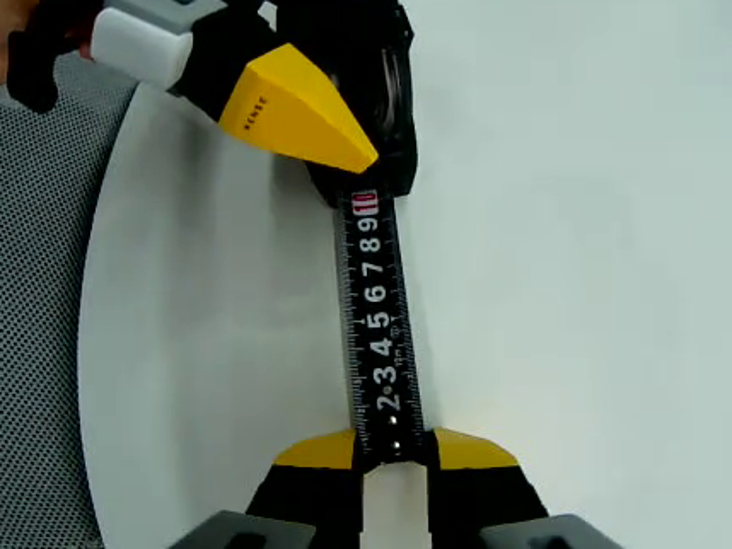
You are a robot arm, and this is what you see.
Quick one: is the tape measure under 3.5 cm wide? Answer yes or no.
yes
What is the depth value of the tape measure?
11.1 cm
